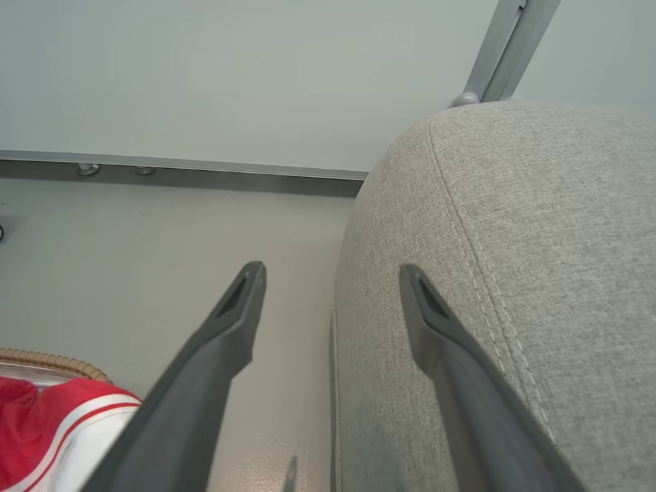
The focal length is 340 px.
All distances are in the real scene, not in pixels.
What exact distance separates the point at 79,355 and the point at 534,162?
532 mm

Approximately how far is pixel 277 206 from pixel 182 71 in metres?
0.268

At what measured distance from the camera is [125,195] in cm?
61.3

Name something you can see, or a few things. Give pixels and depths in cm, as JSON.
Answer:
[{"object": "seat", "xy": [566, 238], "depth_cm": 15.5}, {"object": "metal post", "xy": [511, 47], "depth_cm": 46.5}]

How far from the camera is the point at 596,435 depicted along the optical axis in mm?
108

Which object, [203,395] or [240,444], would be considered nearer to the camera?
[203,395]

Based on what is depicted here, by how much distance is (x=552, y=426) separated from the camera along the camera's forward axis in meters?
0.115

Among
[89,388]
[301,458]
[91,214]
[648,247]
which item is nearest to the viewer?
[648,247]

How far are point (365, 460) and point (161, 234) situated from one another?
50.3cm

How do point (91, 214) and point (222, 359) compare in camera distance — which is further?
point (91, 214)

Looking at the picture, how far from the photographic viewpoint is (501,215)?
6.83 inches

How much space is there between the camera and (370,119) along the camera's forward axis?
536 mm

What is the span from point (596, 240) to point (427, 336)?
0.122 meters

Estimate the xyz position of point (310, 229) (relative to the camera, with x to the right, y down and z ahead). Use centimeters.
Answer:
(-3.1, -3.0, 60.6)

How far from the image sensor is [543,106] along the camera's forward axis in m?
0.245

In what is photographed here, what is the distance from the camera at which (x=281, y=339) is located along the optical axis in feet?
1.524

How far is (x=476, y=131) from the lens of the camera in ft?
0.741

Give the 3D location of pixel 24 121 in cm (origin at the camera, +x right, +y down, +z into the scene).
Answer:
(-49.0, -20.2, 50.8)
